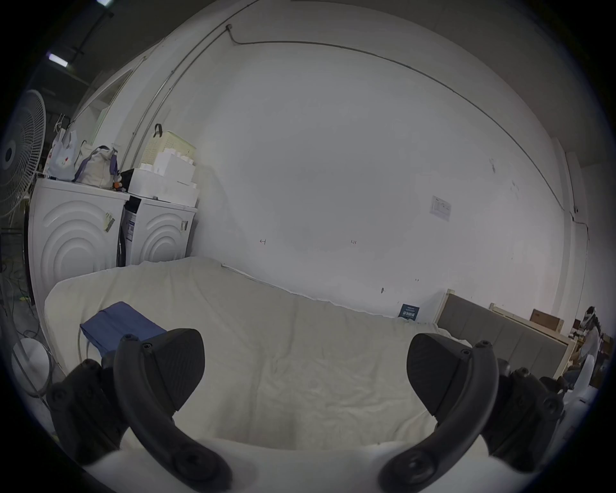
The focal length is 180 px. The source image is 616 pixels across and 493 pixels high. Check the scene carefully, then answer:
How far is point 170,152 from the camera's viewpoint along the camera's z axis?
824 millimetres

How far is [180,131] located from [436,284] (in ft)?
9.511

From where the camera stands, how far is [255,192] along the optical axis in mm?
1339

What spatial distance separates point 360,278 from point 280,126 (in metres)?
1.396

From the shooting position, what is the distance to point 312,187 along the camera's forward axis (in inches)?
51.76

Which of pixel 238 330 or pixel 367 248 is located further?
pixel 367 248

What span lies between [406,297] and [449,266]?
1.655ft

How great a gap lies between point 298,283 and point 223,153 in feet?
4.176

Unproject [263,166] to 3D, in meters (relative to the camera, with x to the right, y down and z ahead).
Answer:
(-0.354, -0.642, 1.329)

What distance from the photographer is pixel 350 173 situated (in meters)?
1.295

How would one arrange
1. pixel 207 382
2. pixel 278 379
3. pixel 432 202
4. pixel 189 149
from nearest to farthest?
1. pixel 207 382
2. pixel 278 379
3. pixel 189 149
4. pixel 432 202

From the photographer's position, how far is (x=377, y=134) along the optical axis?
4.154 ft

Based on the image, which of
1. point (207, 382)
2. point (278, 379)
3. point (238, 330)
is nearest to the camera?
point (207, 382)

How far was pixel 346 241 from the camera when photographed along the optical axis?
131.4 cm

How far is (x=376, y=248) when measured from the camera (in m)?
1.304

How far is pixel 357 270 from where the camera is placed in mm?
1314

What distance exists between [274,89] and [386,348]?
7.166 ft

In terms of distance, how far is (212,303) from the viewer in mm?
674

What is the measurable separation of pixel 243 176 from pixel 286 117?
632 millimetres

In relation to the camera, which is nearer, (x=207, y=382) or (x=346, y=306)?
(x=207, y=382)

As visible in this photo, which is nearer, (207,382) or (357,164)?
(207,382)

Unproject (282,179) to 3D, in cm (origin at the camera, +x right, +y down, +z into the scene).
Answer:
(-19.6, -51.8, 132.5)

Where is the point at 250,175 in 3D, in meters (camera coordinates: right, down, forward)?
(-0.466, -0.572, 1.337)
